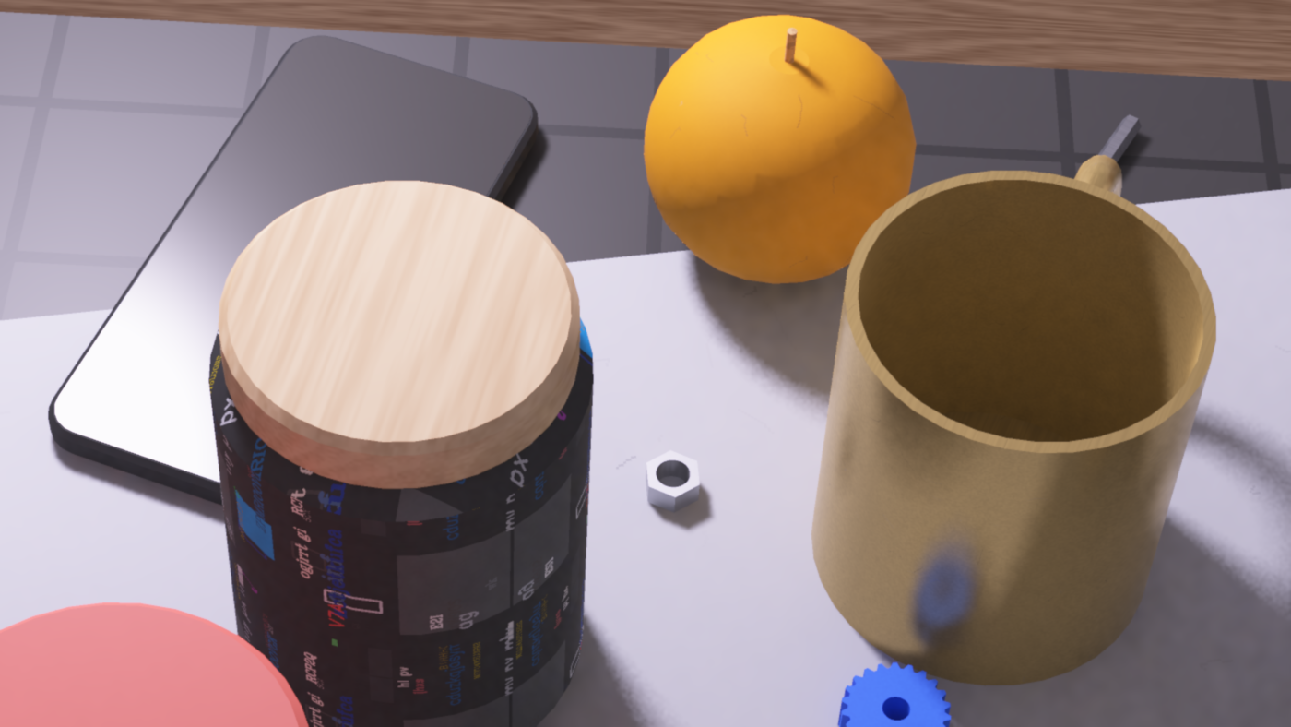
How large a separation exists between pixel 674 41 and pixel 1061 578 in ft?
4.646

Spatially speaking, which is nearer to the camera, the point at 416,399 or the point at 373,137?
the point at 416,399

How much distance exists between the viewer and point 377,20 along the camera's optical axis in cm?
207.8

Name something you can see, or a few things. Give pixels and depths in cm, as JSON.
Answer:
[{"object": "mug", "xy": [1012, 357], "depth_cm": 75.2}, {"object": "jar", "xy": [406, 457], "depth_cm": 60.5}]

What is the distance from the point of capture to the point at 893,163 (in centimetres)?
76.6

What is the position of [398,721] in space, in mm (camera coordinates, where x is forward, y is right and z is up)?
(675, -56, -81)

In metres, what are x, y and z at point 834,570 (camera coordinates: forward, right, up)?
(0.727, 0.046, -0.050)

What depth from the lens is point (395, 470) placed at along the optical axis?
1.996 ft

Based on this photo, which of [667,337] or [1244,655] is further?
[667,337]

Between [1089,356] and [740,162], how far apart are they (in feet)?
0.329

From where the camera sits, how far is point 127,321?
77.3 cm

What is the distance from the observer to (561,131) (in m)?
0.834

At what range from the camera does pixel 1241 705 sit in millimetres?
721

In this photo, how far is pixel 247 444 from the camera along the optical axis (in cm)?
62.5

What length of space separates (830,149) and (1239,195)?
140 mm

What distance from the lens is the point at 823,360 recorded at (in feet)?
2.573

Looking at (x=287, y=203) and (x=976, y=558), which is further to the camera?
(x=287, y=203)

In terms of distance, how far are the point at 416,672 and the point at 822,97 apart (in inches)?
7.55
